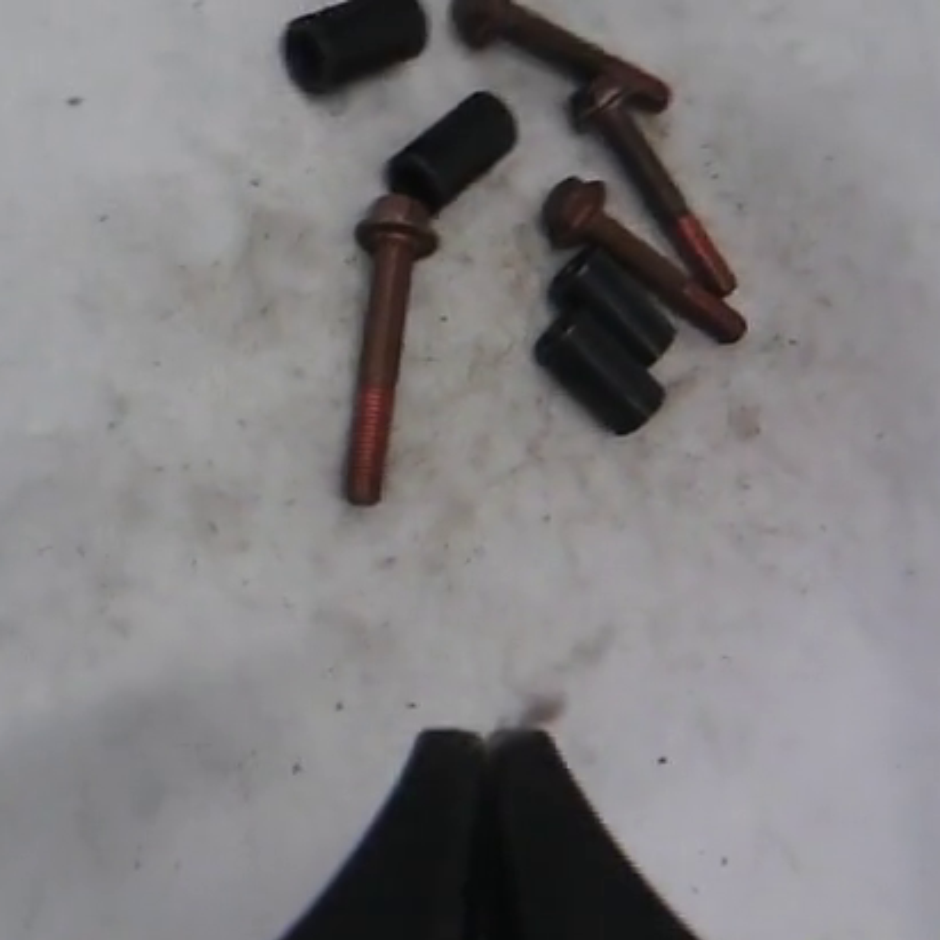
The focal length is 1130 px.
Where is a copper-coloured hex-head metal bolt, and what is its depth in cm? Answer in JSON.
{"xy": [602, 104], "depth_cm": 32.3}
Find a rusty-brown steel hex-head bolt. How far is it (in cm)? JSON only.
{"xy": [577, 218], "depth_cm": 30.7}
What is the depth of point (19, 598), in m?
0.224
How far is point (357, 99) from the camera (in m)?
0.298
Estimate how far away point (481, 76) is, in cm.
32.2
